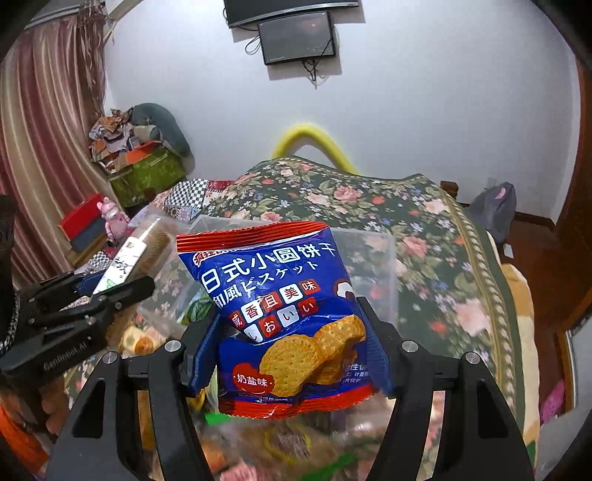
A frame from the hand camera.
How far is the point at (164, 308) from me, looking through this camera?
28.3 centimeters
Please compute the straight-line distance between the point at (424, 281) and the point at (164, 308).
37.0 centimeters
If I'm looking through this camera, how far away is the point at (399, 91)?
92.5 centimeters
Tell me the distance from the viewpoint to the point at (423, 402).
4.5 centimeters
